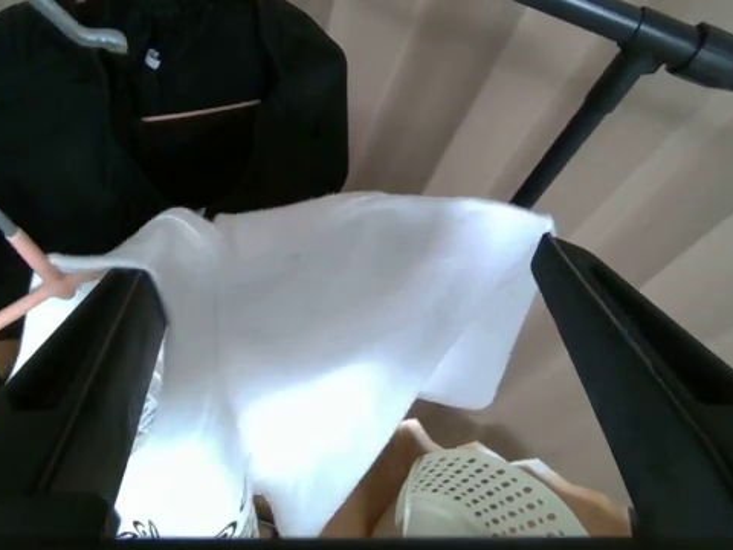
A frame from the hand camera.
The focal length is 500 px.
Query: What is the true 3D distance from the surface at (6, 278) to the surface at (458, 28)? Give it in cm.
Result: I'd say 58.1 cm.
Query: Work out how far the surface at (388, 66) is from the camera's viewpoint. Give it in cm.
Result: It's roughly 64.7 cm from the lens.
Query: checking depth order, the surface at (151, 66) or the surface at (376, 95) nearer the camera?
Result: Going with the surface at (151, 66).
